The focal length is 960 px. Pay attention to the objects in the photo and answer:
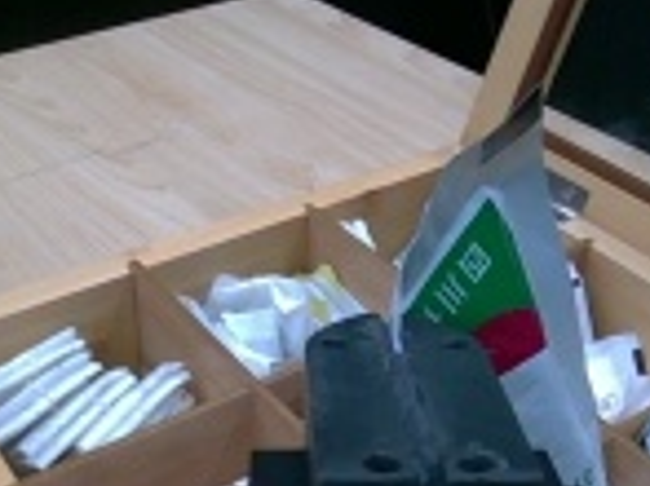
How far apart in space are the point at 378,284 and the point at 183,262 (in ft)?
0.213

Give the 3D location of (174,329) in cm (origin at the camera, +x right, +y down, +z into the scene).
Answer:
(-4.6, 2.7, 29.5)

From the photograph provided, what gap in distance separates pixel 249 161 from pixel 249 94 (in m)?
0.082

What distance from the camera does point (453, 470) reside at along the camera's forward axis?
7.7 centimetres

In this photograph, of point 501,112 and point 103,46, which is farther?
point 103,46

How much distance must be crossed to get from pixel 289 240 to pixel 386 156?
0.207 meters

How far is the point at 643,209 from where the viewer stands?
1.099 ft

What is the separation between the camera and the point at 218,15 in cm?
70.8

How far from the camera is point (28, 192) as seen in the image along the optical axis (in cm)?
49.1

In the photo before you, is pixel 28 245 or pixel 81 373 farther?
pixel 28 245

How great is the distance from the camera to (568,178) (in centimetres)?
35.6

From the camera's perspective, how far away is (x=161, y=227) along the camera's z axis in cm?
46.8

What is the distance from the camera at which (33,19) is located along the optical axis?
4.259ft

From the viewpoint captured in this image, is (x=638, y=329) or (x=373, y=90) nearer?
(x=638, y=329)

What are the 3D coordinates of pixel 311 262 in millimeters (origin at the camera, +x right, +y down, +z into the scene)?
(-5, 8, 349)

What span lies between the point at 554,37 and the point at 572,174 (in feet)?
0.172

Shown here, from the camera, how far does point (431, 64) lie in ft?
2.141
